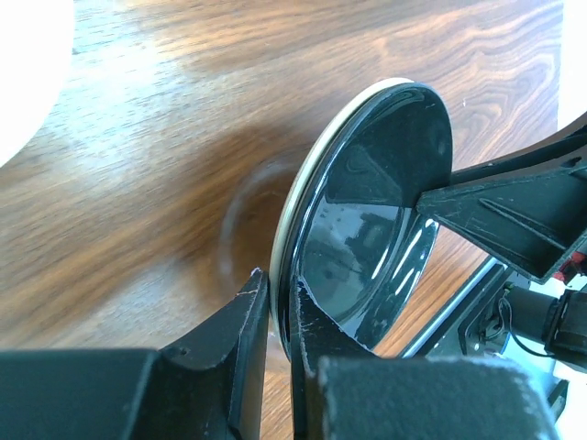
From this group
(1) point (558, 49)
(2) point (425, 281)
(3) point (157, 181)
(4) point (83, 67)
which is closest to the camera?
(4) point (83, 67)

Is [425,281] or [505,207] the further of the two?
[425,281]

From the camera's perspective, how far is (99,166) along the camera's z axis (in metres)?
0.16

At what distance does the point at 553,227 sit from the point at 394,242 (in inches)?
3.33

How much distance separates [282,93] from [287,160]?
40 millimetres

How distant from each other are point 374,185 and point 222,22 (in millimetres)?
118

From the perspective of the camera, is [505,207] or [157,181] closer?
[157,181]

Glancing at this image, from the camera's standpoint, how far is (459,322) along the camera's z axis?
0.43 meters

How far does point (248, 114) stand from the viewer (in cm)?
20.4

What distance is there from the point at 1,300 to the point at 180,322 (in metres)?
0.08

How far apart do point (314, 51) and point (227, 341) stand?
0.20 metres

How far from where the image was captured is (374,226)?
8.28 inches

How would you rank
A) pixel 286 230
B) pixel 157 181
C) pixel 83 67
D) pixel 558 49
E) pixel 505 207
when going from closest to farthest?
pixel 286 230
pixel 83 67
pixel 157 181
pixel 505 207
pixel 558 49

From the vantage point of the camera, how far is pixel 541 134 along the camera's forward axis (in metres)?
0.51

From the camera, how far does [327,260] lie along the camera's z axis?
192 millimetres

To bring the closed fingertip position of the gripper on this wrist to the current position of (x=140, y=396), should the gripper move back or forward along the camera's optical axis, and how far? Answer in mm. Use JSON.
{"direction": "back", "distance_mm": 107}

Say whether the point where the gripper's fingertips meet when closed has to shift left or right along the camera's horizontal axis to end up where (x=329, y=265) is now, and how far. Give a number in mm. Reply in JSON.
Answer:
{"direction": "right", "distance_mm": 24}

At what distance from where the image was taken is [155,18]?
0.540 ft

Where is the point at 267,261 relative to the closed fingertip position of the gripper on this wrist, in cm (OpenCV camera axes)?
(-1.3, 0.1, 8.3)

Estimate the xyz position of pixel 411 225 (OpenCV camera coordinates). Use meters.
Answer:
(0.071, 0.002, 0.227)

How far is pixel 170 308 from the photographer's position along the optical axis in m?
0.19

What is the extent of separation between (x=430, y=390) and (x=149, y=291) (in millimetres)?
179

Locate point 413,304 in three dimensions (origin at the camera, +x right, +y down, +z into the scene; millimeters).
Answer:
(115, 83, 361)

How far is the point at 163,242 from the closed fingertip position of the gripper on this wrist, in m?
0.07

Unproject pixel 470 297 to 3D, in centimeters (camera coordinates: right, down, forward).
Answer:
(21.4, 9.3, 44.6)

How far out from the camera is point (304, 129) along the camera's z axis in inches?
9.12

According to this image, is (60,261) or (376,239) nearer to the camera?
(60,261)
